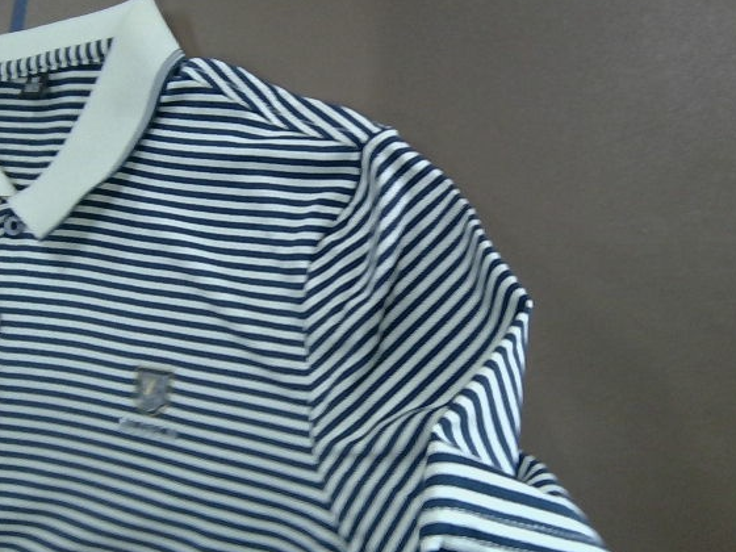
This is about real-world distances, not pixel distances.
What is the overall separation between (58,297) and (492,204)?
214 mm

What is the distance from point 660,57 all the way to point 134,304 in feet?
0.81

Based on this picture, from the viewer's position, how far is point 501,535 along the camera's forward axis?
0.464ft

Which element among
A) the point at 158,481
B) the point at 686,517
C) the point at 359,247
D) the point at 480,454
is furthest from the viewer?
the point at 158,481

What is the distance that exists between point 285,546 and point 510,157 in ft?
0.58

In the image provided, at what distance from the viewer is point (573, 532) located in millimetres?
146

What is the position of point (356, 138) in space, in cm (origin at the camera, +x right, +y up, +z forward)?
(-0.5, 5.6, 24.6)

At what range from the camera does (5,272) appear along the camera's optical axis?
0.31 metres

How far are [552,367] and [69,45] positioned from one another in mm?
288

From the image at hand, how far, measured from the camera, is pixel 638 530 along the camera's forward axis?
0.681 feet

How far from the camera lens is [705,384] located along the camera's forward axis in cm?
20.6

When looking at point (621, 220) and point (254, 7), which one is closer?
point (621, 220)

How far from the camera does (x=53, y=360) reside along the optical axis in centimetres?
29.8

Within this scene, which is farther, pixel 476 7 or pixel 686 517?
pixel 476 7

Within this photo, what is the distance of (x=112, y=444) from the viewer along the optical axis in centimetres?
28.1

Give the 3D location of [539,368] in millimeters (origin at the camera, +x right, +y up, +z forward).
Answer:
(63, -34, 225)

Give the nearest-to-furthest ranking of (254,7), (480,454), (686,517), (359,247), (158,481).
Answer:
(480,454), (686,517), (359,247), (158,481), (254,7)

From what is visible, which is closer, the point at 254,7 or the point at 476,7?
the point at 476,7

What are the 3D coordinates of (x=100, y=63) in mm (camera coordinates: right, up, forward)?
(-136, 108, 308)

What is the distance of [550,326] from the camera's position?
0.740ft

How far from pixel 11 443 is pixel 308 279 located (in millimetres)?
177

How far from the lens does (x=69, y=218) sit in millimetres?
305

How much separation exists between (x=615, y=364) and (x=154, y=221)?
0.688 ft
